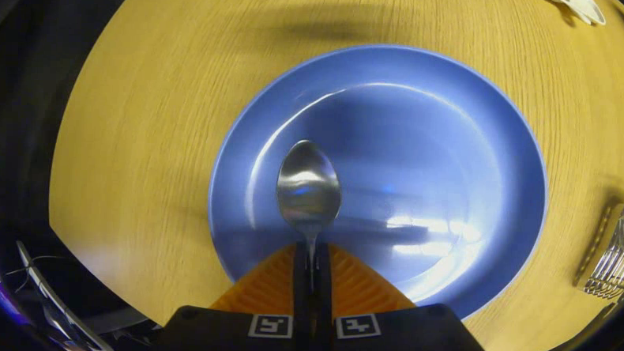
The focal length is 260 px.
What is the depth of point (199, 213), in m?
0.191
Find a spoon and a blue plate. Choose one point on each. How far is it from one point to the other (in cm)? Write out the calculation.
Spoon: at (306, 177), depth ≈ 15.7 cm
Blue plate: at (419, 130), depth ≈ 15.8 cm
Difference across the image ≈ 8.0 cm
Depth difference = 15.8 - 15.7 = 0.1 cm
Distance = √(difference across the image² + depth difference²) = √(8.0² + 0.1²) = 8.0 cm
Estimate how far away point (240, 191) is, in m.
0.167
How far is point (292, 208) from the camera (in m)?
0.154
